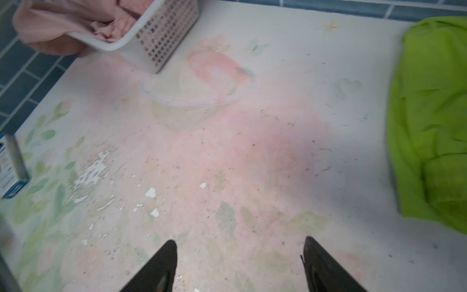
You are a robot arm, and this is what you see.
Swinging the camera to the right, is the green cloth located at (427, 112) lost from view later or earlier than the middle of the current shot? Answer: later
Cropping away the half of the image with the part of the white basket located at (149, 41), which half would be kept, right or left? Answer: right
